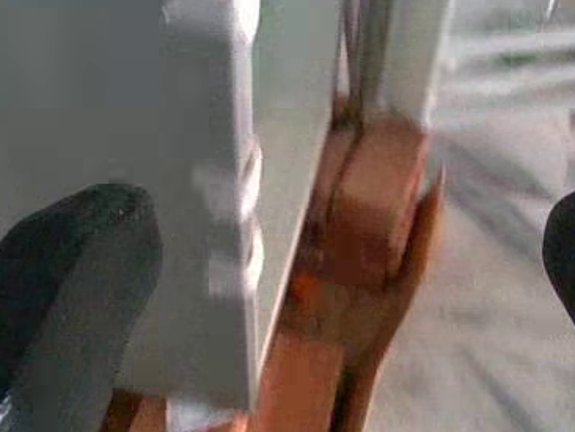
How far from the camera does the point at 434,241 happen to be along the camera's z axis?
0.991 meters

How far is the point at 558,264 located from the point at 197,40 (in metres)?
0.206

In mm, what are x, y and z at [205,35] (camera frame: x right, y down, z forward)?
(-34, -75, 266)

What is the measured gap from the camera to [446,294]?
3.054ft

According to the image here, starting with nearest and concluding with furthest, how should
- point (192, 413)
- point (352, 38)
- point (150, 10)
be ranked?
point (150, 10), point (192, 413), point (352, 38)

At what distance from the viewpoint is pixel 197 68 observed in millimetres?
281

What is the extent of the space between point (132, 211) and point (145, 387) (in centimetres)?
52.7

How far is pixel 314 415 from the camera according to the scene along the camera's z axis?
742mm

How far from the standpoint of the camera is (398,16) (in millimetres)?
694

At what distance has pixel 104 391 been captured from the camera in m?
0.086

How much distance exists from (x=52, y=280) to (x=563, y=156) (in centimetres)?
118.9

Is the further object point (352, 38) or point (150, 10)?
point (352, 38)

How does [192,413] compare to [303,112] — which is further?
[303,112]

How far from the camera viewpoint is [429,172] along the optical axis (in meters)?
1.085

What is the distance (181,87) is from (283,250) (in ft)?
1.276

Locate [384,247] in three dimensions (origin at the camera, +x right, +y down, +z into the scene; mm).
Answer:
(126, 41, 835)

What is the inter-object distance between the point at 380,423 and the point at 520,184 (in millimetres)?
503

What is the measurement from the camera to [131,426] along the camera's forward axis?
2.011 ft

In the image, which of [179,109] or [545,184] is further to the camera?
[545,184]

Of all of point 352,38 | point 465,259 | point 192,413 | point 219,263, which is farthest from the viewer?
point 465,259

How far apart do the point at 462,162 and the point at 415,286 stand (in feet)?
1.111

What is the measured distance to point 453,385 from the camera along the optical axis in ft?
2.765

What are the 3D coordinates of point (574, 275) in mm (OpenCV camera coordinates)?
(42, 9, 93)
